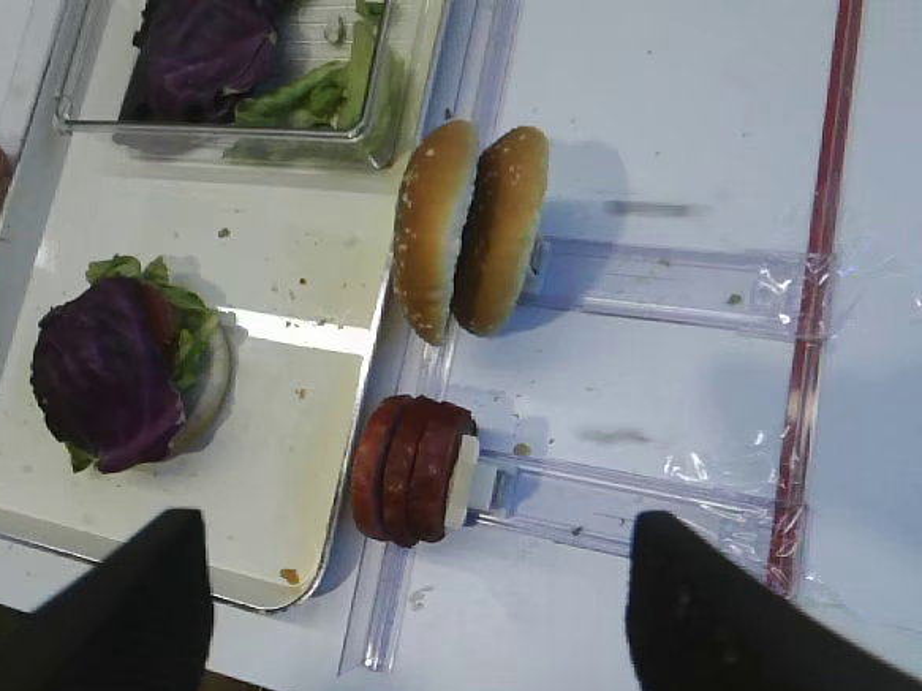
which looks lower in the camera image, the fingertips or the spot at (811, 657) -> The spot at (811, 657).
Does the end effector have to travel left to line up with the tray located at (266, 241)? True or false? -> True.
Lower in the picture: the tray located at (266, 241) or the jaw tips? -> The jaw tips.
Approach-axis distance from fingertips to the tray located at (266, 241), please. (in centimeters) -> 32.9 cm.
